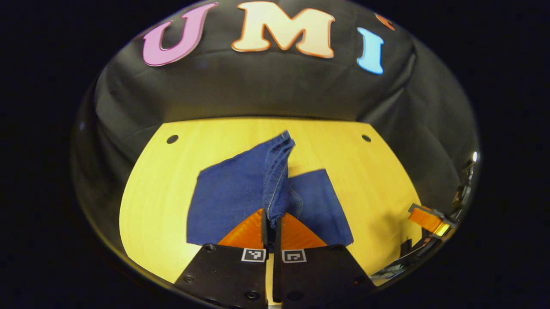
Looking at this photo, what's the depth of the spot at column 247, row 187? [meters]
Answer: approximately 0.291 m
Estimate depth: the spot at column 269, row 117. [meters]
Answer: approximately 0.538 m
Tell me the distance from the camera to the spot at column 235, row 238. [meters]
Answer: approximately 0.082 m
